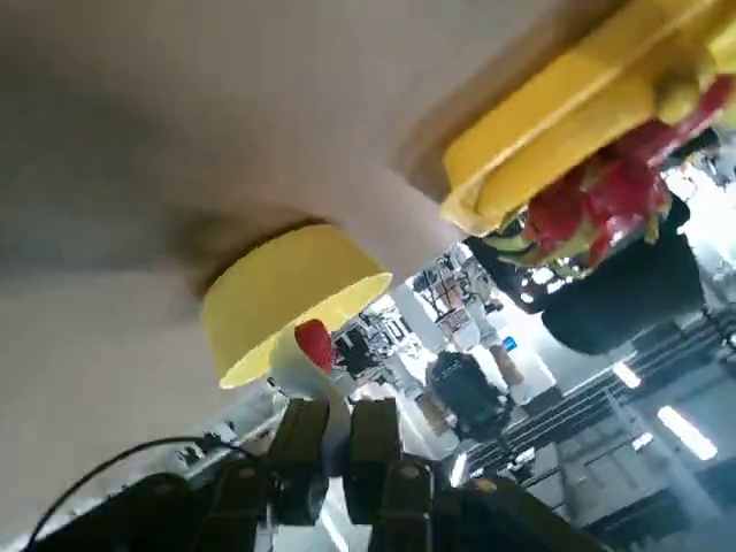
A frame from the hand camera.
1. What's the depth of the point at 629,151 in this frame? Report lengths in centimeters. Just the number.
30.9
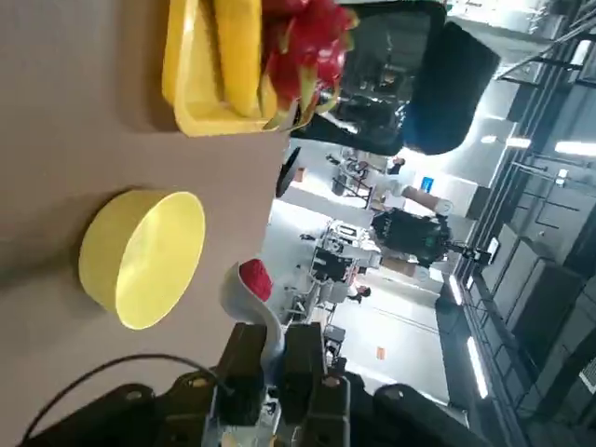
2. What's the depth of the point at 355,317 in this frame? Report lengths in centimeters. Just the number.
652.0
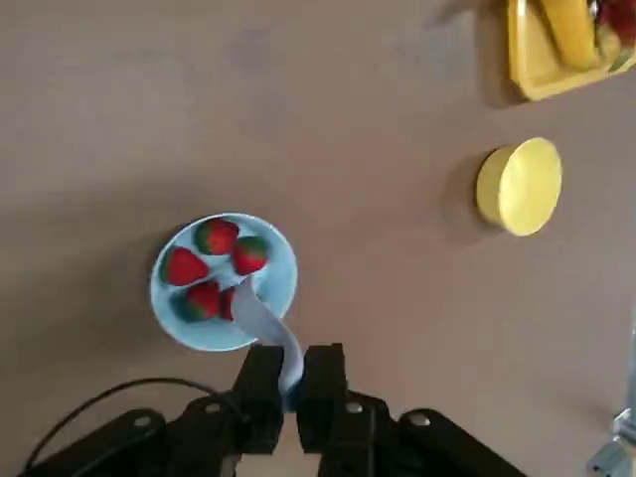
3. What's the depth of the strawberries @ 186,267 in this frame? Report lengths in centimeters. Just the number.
31.3
